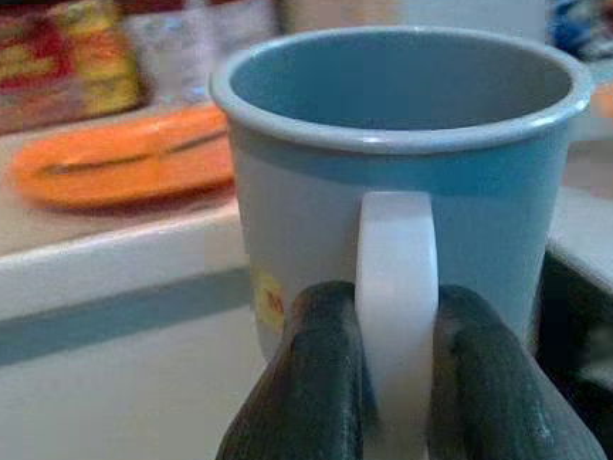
1. From where this photo was taken, how far away is the blue mug at 400,182 (cm)?
Approx. 9.9 centimetres.
2. I'm wondering how far the spot at 53,284 is from the spot at 522,219. [cm]
Approx. 29.1 centimetres.
